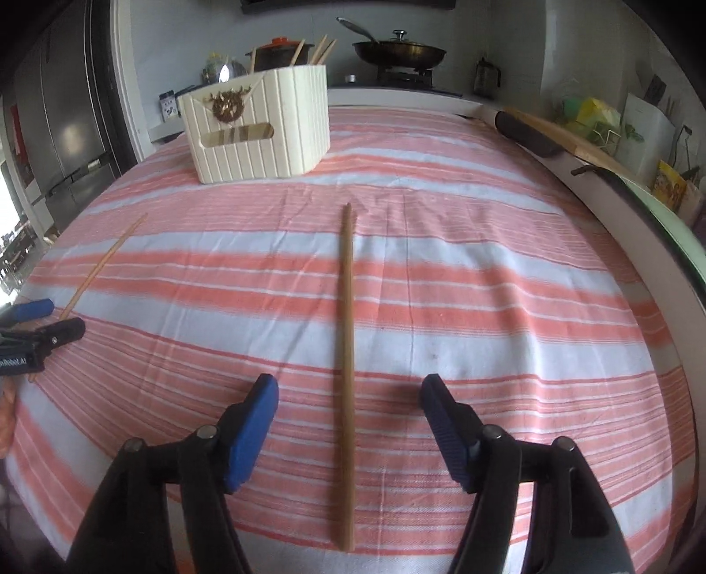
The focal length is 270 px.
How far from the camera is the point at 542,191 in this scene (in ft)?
0.843

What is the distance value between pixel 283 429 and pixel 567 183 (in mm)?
434

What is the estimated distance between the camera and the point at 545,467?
5.5cm

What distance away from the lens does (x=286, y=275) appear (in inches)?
6.54

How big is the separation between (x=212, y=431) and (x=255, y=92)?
27.3 cm

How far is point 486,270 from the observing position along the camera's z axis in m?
0.164

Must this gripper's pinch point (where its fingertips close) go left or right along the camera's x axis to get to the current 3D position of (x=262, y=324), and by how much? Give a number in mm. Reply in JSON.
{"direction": "left", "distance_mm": 48}

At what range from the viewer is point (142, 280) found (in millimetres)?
171

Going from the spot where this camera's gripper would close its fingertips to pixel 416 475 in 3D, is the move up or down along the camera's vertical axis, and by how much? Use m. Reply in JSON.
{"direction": "down", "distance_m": 0.032}

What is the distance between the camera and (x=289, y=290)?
0.158 meters

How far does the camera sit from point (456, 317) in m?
0.142

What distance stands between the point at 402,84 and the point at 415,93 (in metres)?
0.176

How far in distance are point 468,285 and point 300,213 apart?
0.468 ft

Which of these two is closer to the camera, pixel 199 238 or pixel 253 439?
pixel 253 439

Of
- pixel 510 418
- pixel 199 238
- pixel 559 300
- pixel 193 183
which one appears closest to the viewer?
pixel 510 418

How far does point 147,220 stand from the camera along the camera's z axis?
0.233m

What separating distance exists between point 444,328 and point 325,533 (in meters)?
0.114

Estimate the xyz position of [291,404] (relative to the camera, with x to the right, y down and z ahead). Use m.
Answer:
(-0.025, 0.045, 0.114)

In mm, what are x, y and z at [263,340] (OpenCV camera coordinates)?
(-45, 18, 137)

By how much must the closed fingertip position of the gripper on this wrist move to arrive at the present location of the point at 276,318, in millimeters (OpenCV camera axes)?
(-41, -29, 16)

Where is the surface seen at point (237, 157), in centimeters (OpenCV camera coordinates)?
(-12.0, -16.0, 24.6)

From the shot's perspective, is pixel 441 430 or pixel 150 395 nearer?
pixel 441 430

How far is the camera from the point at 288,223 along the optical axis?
8.05 inches

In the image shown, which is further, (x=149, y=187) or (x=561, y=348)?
(x=149, y=187)

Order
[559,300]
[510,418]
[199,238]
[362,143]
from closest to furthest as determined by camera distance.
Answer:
[510,418], [559,300], [199,238], [362,143]

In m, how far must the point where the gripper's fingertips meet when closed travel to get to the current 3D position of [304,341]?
0.030

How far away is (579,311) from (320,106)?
324 mm
